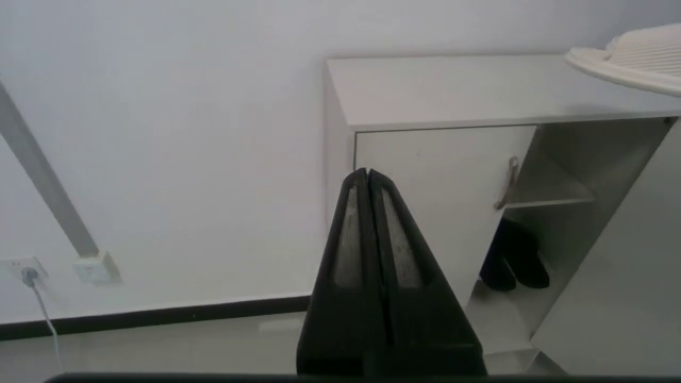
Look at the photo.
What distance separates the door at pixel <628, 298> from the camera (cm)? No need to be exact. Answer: 60 cm
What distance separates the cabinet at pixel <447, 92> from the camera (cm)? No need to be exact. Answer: 48 cm
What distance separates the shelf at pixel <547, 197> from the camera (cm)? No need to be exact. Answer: 61 cm
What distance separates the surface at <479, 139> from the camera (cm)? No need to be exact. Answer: 44 cm
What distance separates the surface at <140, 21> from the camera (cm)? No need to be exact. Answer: 52 cm
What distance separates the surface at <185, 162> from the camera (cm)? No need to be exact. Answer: 67 cm
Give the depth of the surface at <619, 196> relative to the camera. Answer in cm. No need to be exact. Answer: 58 cm
